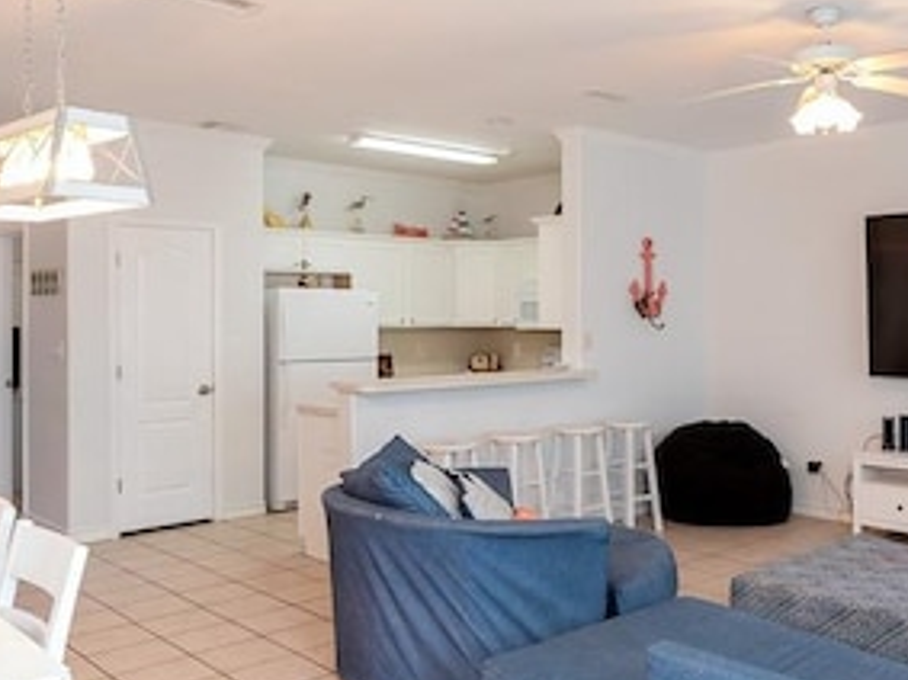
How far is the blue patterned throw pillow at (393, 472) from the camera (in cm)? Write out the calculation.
Edges: (342, 472), (460, 501)
Actual size ≈ 41.8 cm
Apparent size = √((460 - 342)² + (501 - 472)²) = 122 px
Focal length ≈ 960 px
Depth = focal length × actual size / apparent size = 960 × 41.8 / 122 = 328.9 cm
